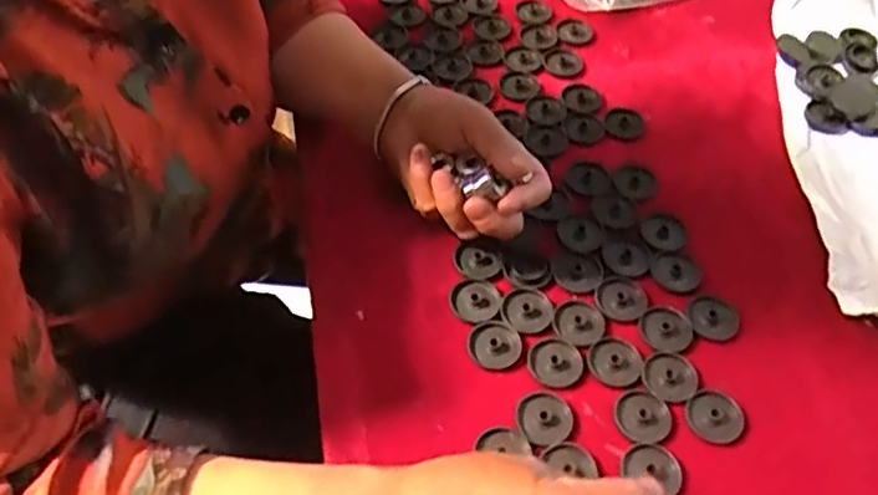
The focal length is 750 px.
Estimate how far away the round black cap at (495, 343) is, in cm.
46.1
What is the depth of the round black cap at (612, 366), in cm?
45.8
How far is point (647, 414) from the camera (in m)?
0.436
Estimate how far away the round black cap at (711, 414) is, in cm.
44.2
